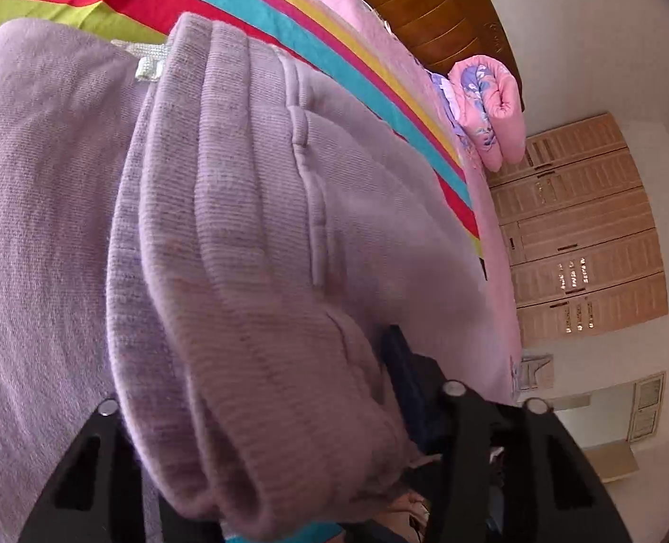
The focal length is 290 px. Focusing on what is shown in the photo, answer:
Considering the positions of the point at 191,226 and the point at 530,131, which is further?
the point at 530,131

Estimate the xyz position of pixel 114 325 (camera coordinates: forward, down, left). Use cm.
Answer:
(6.1, 1.5, 5.8)

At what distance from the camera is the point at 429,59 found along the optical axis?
1316 millimetres

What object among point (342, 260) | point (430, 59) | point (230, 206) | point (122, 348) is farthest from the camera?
point (430, 59)

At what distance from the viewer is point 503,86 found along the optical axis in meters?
1.147

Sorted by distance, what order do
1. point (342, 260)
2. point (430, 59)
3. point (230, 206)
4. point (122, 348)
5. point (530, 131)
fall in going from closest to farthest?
point (122, 348)
point (230, 206)
point (342, 260)
point (430, 59)
point (530, 131)

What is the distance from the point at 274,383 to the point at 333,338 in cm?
2.6

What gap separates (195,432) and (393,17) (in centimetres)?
165.4

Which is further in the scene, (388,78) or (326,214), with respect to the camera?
(388,78)

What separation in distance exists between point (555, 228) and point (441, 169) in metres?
2.574

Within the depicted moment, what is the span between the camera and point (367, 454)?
0.076 meters

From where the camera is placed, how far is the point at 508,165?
250.1cm

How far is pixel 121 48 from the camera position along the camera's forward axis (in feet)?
0.245

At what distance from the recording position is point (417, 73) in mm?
1128

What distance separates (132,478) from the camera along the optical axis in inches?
1.88

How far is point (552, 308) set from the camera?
2.176 m

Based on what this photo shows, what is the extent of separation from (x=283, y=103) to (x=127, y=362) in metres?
0.110

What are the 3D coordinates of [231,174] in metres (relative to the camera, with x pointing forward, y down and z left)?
(0.084, -0.030, 0.032)

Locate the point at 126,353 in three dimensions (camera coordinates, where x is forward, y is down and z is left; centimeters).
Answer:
(6.1, 2.2, 5.4)

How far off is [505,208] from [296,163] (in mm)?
3051

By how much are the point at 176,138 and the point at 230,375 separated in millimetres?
72

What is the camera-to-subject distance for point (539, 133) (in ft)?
7.260

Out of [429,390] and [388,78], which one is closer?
[429,390]
